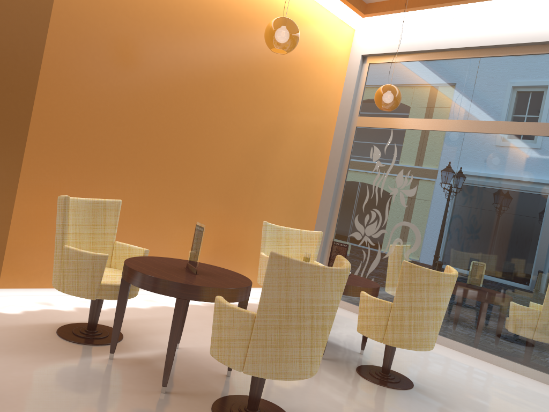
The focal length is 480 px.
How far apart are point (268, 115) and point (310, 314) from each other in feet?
12.3

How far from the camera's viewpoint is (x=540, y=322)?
487 cm

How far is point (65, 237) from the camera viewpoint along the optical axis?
331cm

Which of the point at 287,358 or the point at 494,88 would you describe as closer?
the point at 287,358

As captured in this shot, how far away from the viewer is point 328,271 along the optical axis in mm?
2488

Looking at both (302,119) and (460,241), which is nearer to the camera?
(460,241)

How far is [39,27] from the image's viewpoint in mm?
3842

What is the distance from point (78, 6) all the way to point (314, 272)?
3.19 meters

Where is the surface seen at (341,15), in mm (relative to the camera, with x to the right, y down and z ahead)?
(908, -2566, 6420)

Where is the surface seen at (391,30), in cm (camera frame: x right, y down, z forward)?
(157, -236, 640)

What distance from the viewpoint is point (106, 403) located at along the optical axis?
103 inches

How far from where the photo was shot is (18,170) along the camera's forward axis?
390 centimetres

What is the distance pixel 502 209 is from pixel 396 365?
2171 mm

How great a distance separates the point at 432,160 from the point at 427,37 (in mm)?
1587

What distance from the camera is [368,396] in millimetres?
3480

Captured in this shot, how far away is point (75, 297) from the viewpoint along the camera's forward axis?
447 centimetres

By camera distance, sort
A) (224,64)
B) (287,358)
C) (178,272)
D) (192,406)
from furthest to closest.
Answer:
(224,64), (178,272), (192,406), (287,358)

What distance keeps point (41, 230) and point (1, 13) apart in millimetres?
1748

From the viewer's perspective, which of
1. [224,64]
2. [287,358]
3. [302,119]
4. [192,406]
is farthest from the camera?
[302,119]

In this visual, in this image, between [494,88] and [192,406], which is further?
[494,88]

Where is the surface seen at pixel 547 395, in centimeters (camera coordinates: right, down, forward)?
(253, 175, 440)

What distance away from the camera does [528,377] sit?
486cm

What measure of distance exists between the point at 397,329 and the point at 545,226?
2.40 m
